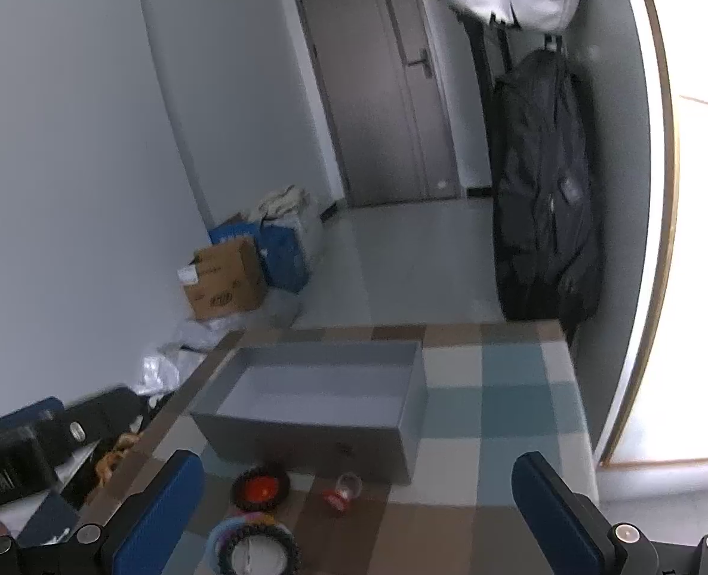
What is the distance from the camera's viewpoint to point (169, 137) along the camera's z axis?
1238mm

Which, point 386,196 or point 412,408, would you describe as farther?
point 386,196

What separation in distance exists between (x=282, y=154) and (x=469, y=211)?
1181 millimetres

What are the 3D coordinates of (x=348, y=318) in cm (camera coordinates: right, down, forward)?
(-1.8, 11.1, 132.2)

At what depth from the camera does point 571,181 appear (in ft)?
1.369

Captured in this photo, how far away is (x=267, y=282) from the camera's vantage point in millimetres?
1469

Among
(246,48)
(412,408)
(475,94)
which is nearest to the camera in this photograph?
(412,408)

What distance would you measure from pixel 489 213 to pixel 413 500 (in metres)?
2.124

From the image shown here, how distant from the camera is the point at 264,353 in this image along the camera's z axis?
0.347m

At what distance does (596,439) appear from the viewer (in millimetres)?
445

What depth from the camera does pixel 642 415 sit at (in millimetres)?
385

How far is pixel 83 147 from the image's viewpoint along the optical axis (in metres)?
0.883

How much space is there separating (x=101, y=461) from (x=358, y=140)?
7.912ft

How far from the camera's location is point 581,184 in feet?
1.367

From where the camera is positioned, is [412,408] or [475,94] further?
[475,94]

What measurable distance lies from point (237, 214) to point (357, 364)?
4.844 feet

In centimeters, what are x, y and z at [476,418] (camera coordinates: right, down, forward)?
(10.2, 10.6, 28.0)

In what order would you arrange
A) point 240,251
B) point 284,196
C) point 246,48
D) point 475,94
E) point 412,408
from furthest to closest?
point 475,94 → point 246,48 → point 284,196 → point 240,251 → point 412,408

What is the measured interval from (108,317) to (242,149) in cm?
108.7

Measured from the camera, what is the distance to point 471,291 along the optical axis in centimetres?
131.8

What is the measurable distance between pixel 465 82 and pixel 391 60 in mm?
507

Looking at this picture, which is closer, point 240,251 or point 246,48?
point 240,251

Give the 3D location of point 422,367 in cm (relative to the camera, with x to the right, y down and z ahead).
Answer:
(5.7, 6.5, 29.4)
